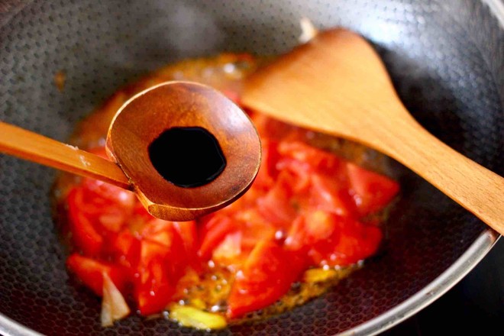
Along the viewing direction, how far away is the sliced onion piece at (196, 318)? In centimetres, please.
41.1 centimetres
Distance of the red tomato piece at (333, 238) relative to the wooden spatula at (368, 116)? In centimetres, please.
7.0 centimetres
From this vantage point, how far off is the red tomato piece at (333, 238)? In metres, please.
0.425 metres
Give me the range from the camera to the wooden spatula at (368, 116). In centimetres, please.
42.0 centimetres
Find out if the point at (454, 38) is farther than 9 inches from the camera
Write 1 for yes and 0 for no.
1
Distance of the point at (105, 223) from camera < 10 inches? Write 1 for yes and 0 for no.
0
